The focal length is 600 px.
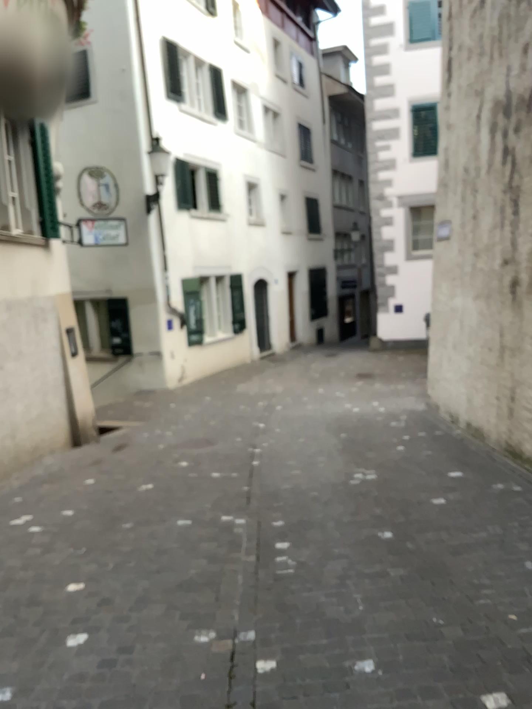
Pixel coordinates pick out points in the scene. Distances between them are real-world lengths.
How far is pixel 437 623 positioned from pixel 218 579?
1.29 meters

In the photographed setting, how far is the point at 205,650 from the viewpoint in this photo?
267 cm

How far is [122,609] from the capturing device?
3.11 metres

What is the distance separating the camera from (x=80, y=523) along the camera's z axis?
459 centimetres

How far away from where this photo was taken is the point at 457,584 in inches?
123

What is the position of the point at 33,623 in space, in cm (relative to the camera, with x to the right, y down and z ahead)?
(-116, 139, 299)

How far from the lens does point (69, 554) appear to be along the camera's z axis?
3.95 meters

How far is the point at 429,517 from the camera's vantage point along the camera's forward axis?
13.8ft

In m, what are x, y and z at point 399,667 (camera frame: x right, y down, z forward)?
(0.54, 1.29, 2.41)

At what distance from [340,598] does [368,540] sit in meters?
0.85

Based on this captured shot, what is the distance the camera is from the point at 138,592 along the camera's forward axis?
3.31m

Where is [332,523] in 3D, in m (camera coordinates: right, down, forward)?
(0.49, 1.27, 4.28)

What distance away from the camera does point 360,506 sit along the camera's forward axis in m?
4.59

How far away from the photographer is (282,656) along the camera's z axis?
258cm
